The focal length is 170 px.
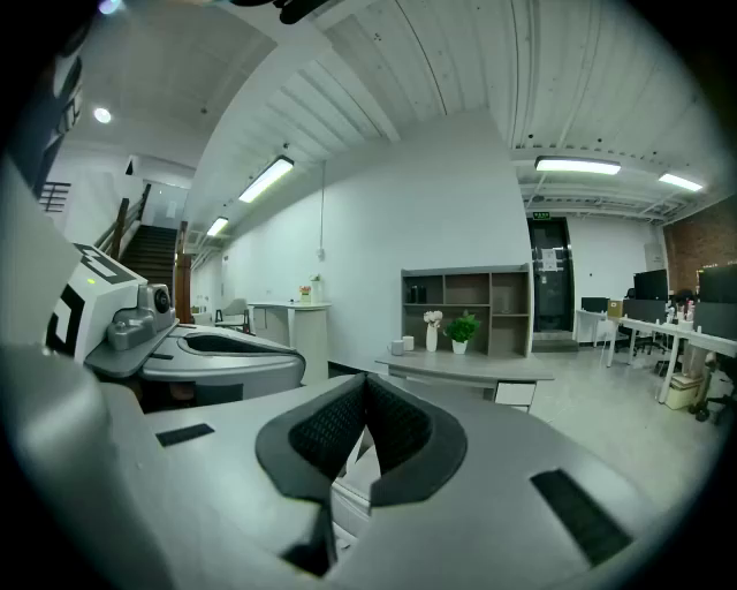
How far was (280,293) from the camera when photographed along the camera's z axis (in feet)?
7.839

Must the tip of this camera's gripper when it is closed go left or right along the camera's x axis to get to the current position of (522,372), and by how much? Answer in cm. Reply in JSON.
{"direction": "right", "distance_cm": 83.4}

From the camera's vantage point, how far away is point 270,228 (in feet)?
8.744

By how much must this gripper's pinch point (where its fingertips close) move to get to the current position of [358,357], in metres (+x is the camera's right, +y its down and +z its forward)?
(-0.092, 0.619, 1.599)

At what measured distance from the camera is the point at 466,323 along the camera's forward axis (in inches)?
39.82

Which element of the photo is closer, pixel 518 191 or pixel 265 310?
pixel 518 191

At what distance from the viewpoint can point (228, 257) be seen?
12.606 ft

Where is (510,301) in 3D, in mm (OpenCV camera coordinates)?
(989, 65, 1010)

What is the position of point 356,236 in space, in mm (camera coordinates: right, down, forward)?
(-124, -568, 1736)

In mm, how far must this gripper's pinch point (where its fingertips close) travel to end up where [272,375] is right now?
52

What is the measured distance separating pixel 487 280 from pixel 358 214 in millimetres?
1353

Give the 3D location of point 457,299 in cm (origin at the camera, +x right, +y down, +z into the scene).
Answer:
(67.6, 5.3, 122.9)

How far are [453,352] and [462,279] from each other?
1.774 ft

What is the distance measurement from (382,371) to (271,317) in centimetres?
133.0

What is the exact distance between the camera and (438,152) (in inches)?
50.35

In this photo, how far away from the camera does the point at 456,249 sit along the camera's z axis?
1.244 meters

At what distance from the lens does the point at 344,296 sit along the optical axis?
5.899 ft

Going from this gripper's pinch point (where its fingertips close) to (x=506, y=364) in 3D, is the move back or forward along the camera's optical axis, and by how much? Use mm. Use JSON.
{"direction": "forward", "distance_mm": 725}

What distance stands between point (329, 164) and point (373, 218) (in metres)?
1.179

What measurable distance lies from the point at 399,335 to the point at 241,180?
328.0 centimetres

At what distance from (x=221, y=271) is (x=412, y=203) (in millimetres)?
5075

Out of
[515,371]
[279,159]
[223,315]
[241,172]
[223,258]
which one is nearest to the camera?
[515,371]

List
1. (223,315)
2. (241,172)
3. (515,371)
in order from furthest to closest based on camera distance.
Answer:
(223,315)
(241,172)
(515,371)

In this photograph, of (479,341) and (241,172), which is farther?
(241,172)

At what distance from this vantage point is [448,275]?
1.262m

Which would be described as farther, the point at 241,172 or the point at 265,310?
the point at 241,172

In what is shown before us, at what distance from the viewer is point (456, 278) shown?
1.234m
